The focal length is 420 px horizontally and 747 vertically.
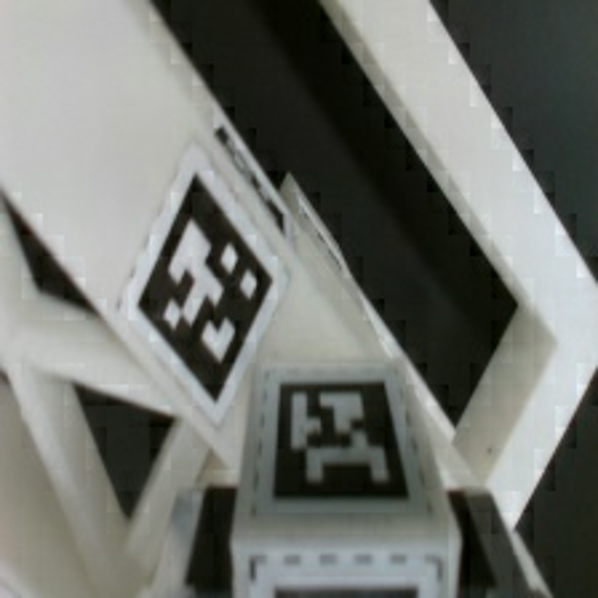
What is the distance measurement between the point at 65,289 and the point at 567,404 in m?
0.215

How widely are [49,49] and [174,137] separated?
3.2 centimetres

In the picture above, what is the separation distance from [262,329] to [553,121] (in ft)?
0.497

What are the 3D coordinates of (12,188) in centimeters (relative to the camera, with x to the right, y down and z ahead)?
(-7.5, -1.5, 10.9)

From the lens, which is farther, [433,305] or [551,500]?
[551,500]

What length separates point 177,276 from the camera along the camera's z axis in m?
0.114

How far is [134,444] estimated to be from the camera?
0.630ft

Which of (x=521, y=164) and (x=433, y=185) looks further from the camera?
(x=433, y=185)

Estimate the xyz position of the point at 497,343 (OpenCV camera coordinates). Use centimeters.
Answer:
(9.3, 1.3, 20.3)

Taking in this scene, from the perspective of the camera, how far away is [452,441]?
0.679 ft

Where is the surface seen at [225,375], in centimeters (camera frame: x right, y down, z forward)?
(-2.2, 1.3, 11.8)

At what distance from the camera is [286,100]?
177mm

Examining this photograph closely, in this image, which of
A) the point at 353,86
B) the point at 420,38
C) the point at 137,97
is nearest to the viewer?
the point at 137,97

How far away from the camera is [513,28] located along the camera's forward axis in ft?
0.596

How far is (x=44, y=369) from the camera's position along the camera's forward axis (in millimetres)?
126

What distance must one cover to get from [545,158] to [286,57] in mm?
120

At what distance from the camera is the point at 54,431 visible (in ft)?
0.428

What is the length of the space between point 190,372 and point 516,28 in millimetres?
158

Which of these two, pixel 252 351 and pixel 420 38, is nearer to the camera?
pixel 252 351

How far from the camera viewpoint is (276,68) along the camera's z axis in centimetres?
17.5

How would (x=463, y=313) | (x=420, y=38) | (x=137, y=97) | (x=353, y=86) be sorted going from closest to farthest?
1. (x=137, y=97)
2. (x=420, y=38)
3. (x=353, y=86)
4. (x=463, y=313)

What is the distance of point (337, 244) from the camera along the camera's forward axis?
0.190 metres

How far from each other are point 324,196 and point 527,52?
3.72 inches
